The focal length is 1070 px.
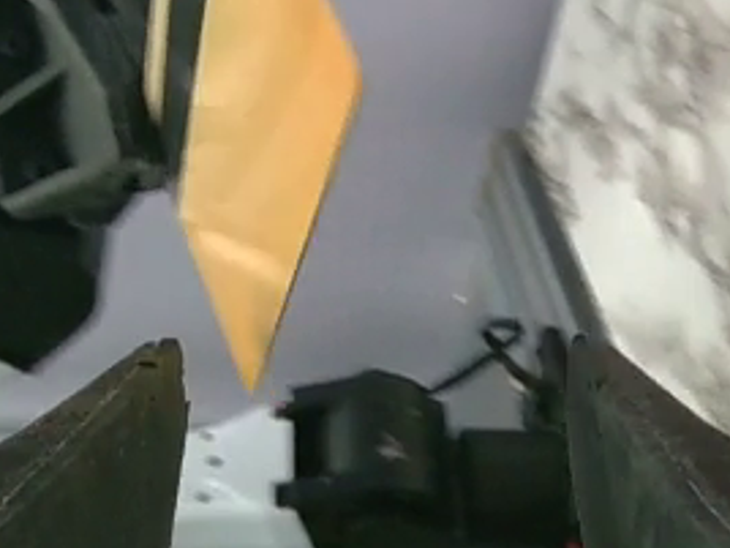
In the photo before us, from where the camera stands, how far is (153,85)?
0.18m

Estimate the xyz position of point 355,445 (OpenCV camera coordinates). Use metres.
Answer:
(-0.004, 0.080, 0.506)

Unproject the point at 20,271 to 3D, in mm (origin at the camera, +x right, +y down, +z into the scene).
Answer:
(-117, -1, 369)

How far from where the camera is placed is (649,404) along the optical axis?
11.3 cm

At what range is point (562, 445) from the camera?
0.54 meters

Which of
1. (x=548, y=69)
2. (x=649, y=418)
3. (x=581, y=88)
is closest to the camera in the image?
(x=649, y=418)

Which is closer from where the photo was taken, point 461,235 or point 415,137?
point 415,137

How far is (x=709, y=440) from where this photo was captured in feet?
0.33

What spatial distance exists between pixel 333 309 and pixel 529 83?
23.8cm

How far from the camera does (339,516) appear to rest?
0.50 metres

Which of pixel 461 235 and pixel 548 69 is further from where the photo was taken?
pixel 461 235

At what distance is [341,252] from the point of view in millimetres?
810

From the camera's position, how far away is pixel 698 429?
0.11 metres

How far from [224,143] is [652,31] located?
396mm

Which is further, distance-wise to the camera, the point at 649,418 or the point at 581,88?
the point at 581,88

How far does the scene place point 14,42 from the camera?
0.807 ft

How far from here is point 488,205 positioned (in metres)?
0.76

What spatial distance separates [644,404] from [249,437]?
0.42 m

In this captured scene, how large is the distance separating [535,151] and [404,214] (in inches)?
5.73

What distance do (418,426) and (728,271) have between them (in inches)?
6.86

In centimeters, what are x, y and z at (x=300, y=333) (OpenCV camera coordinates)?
(-5.0, 4.7, 85.3)

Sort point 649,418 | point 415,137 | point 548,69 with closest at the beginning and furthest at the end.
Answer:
1. point 649,418
2. point 548,69
3. point 415,137

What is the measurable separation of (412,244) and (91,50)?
0.62 metres
